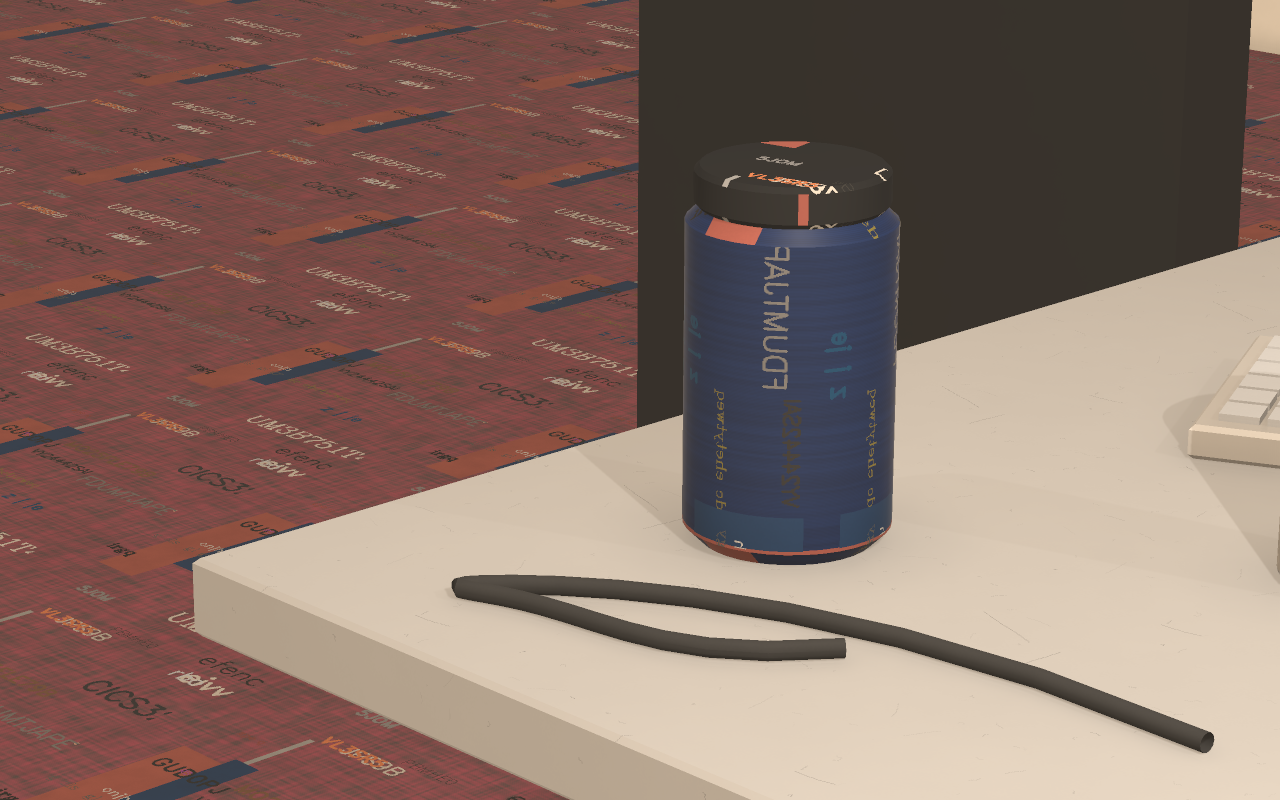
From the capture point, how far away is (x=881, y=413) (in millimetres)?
1289

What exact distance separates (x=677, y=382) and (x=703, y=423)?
1.756m

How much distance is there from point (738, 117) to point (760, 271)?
167.8cm

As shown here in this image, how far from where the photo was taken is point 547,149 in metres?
4.733

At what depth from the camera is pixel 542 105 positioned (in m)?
4.968

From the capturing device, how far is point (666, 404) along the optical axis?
10.044ft

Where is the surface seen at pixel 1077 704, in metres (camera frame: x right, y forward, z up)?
(0.141, 1.173, -0.098)

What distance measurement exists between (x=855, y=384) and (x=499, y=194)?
3258 mm

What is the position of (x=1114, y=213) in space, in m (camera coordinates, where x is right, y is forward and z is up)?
(0.347, 2.661, 0.136)

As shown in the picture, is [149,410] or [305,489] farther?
[149,410]

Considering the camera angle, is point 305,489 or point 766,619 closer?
point 766,619

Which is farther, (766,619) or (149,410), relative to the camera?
(149,410)

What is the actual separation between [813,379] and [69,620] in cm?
195.9

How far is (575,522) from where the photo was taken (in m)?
1.337

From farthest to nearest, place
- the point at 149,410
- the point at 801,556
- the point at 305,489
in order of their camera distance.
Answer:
the point at 149,410
the point at 305,489
the point at 801,556

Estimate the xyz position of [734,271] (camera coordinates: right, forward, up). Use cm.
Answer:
(3.3, 126.2, 4.5)

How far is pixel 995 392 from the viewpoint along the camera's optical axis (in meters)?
1.487

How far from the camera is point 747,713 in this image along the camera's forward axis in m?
1.167

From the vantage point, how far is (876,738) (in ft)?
3.766

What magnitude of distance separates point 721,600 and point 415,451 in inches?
92.06

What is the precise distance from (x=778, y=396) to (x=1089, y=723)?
179 mm

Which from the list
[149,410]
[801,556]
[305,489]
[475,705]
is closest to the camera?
[475,705]

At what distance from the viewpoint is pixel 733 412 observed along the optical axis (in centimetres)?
127.8
